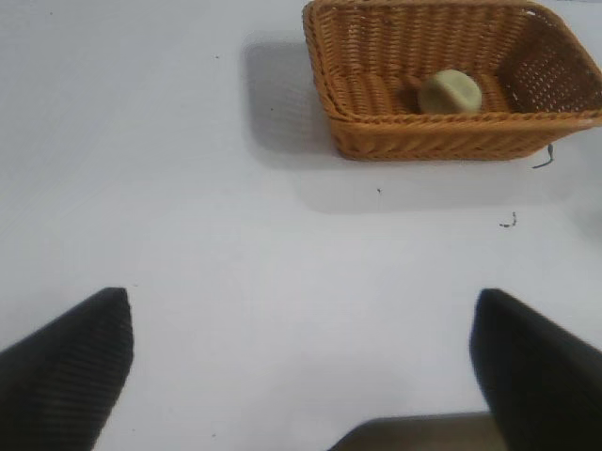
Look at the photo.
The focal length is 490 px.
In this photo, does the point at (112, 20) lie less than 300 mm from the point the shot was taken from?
No
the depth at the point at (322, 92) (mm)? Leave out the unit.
384
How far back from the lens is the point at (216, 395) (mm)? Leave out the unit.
313
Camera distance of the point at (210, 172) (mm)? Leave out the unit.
419
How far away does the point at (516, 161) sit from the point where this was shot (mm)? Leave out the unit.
473
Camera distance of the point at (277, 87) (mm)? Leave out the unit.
496
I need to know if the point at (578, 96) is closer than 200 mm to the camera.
No
